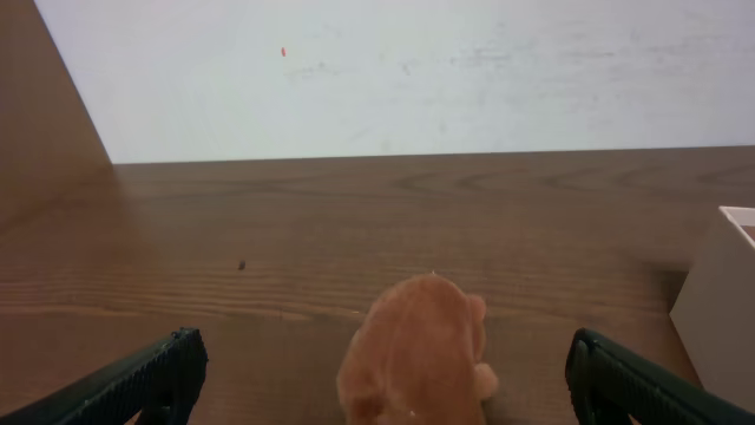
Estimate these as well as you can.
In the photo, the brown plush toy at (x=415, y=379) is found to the right of the gripper.
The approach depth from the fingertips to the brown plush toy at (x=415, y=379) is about 0.07 m.
